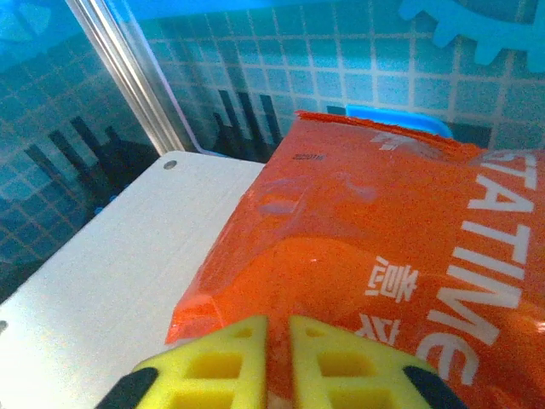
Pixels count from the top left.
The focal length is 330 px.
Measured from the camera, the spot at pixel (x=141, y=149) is 69 centimetres away.
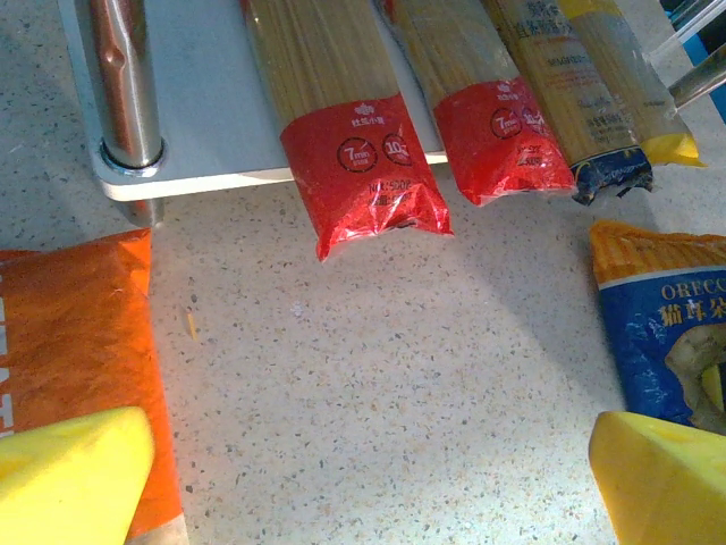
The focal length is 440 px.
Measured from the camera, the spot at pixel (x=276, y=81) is 25 centimetres away.
